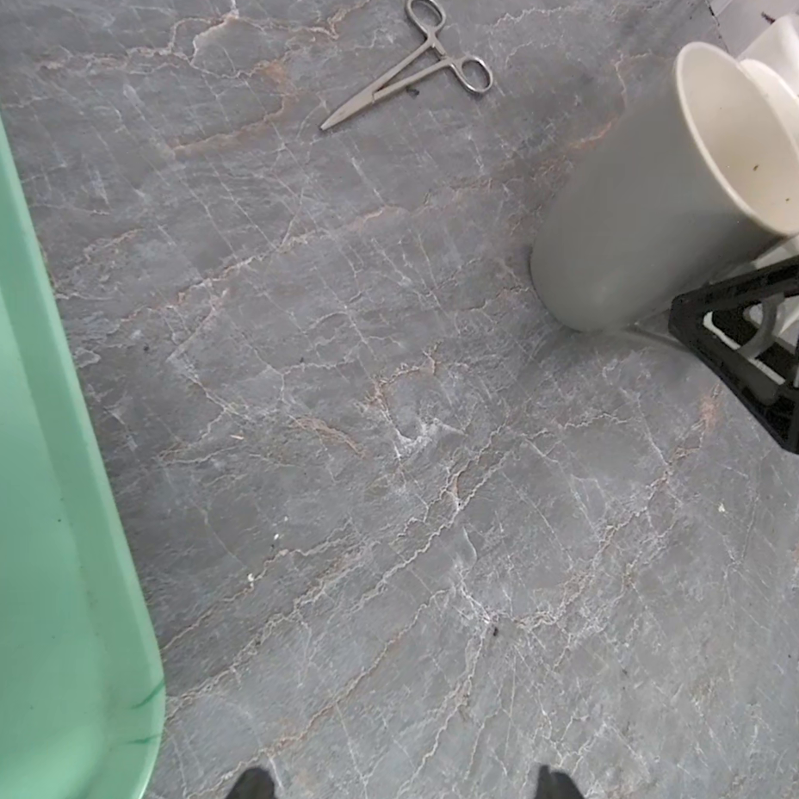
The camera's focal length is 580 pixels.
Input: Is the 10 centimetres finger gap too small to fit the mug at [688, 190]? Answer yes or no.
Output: No.
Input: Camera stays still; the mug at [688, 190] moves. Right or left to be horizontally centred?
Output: left
